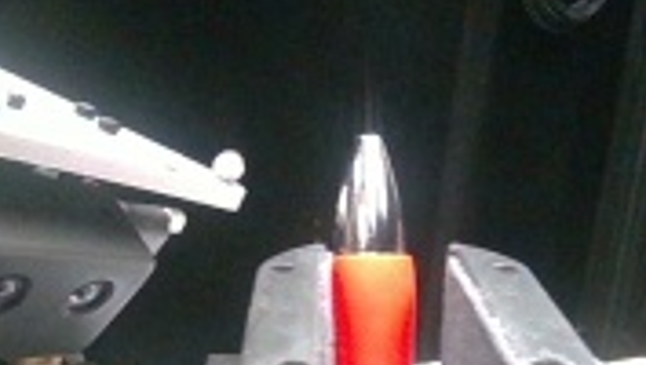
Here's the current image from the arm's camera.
Please report the distance between the lens and the point at 483,184. Answer in meters.
Answer:
Close to 1.35 m.
how far away is the point at 644,114 from the camera in this shot
Answer in meters.
Answer:
Looks like 1.37 m.
From this vantage point, how far off is the point at 34,224? Answer in meters.
Answer:
Somewhere near 0.13 m.
